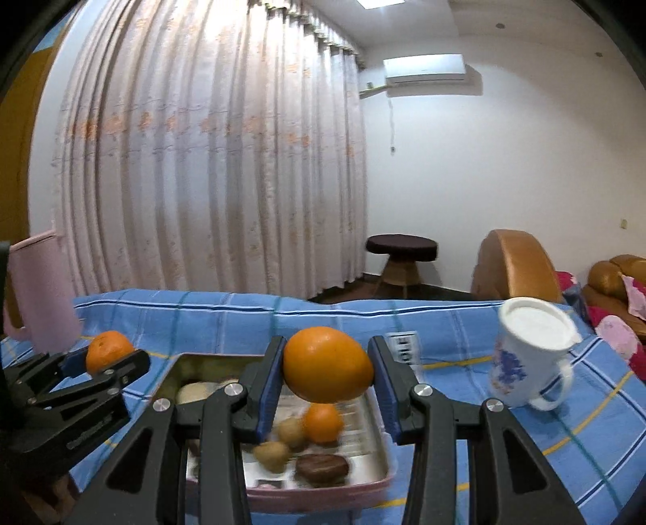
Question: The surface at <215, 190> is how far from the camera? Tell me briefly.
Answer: The depth is 114.0 centimetres.

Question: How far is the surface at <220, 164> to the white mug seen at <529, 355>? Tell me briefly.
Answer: My estimate is 137.2 centimetres.

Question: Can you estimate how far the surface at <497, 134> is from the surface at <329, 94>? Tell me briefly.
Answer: Looks like 156.0 centimetres.

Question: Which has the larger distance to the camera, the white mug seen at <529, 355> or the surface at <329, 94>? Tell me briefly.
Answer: It's the surface at <329, 94>.

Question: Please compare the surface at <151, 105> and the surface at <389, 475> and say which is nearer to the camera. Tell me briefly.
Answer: The closer one is the surface at <389, 475>.

